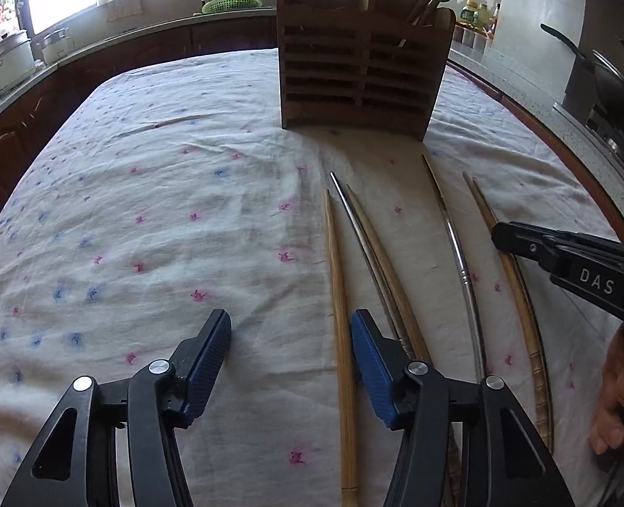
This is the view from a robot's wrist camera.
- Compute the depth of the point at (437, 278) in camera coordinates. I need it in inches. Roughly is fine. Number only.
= 6
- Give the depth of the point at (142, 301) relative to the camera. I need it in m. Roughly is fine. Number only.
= 0.12
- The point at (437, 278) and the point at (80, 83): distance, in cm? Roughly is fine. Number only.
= 155
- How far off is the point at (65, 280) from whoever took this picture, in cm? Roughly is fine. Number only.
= 12
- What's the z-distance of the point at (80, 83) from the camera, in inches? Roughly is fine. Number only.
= 30
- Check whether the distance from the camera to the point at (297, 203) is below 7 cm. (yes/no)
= No.
